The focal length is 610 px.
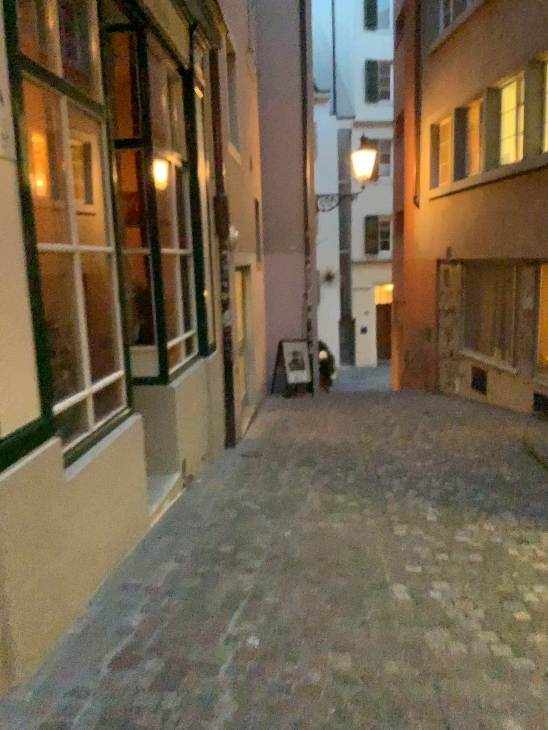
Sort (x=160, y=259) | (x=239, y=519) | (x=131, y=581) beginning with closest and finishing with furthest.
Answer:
1. (x=131, y=581)
2. (x=239, y=519)
3. (x=160, y=259)

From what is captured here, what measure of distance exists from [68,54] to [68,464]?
7.56ft

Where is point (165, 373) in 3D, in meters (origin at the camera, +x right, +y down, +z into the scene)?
(-0.86, 0.13, 4.89)

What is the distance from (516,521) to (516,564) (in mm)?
769

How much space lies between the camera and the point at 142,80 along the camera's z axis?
14.3ft

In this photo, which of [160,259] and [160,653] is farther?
[160,259]

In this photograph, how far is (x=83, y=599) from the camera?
2.79m

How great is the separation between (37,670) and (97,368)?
1.78 m

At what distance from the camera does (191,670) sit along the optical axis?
7.63 feet

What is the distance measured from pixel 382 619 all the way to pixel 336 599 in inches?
10.6

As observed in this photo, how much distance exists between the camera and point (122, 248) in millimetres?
4215

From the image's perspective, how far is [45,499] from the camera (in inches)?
96.1

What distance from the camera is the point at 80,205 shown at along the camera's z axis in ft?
11.6

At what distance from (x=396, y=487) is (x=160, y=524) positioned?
6.33 feet

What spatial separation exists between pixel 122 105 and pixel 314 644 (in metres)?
3.43

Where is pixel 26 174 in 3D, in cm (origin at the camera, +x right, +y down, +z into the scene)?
(-100, -74, 247)

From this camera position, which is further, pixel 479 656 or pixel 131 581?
pixel 131 581

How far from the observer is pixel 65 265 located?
3.28m

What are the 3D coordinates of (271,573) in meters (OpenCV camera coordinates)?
(-0.01, 1.15, 3.25)

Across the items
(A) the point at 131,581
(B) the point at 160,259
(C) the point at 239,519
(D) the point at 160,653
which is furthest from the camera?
(B) the point at 160,259

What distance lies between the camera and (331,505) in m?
4.48

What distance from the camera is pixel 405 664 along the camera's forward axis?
94.3 inches
